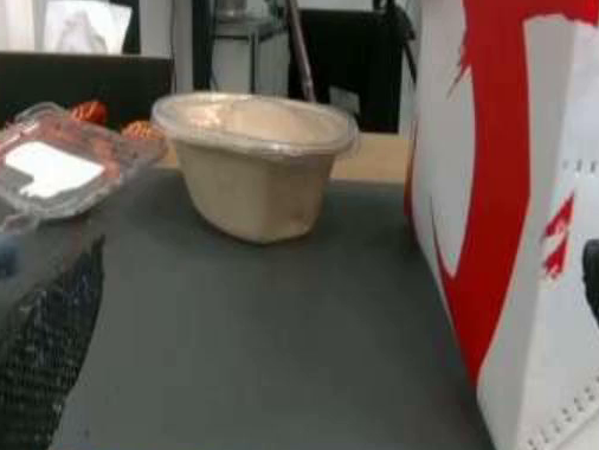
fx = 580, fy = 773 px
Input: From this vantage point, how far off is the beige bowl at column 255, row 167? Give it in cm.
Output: 39.8
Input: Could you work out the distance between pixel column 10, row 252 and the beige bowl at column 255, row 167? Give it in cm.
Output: 17.0
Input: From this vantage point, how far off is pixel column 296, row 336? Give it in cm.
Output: 32.2
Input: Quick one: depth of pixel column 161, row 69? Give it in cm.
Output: 77.3
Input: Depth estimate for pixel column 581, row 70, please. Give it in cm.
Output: 18.0
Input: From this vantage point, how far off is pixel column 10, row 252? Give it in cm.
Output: 38.0
